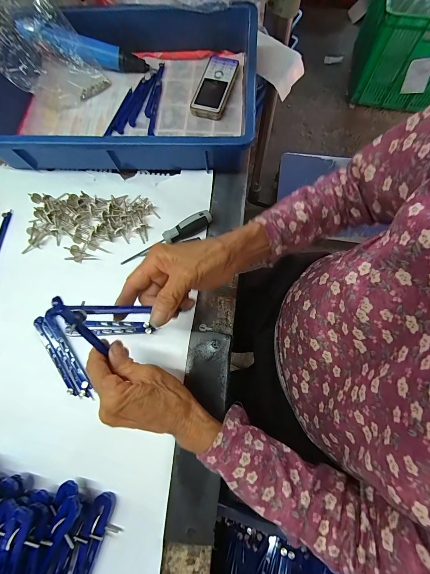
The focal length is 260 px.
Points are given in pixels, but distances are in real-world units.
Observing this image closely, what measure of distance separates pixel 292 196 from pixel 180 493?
0.350 meters

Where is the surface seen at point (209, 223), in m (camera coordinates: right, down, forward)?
(-0.009, -0.095, 0.388)

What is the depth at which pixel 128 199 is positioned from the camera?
423mm

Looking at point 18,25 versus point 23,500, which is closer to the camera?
point 23,500

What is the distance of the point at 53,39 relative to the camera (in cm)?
44.0

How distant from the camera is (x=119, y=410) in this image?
0.207m

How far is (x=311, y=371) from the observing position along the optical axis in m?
0.300

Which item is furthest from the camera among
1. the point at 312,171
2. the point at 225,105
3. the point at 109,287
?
the point at 312,171

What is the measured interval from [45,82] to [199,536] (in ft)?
2.338

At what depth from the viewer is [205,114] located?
1.479 feet

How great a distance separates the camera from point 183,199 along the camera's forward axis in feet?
1.354

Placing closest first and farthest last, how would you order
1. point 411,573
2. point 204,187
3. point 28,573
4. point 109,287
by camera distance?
point 411,573
point 28,573
point 109,287
point 204,187

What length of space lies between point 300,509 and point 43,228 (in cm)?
47.6

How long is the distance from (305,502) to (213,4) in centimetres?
68.9

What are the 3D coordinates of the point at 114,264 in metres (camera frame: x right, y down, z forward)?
(-0.149, -0.033, 0.383)

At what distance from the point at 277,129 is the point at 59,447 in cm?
172.8

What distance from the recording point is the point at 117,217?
0.394m

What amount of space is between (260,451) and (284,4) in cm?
82.0

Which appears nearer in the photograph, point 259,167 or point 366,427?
point 366,427

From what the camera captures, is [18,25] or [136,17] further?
[136,17]

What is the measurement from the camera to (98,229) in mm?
396

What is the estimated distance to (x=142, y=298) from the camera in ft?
0.882

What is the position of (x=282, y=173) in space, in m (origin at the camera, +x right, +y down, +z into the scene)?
(0.310, -0.526, 1.188)
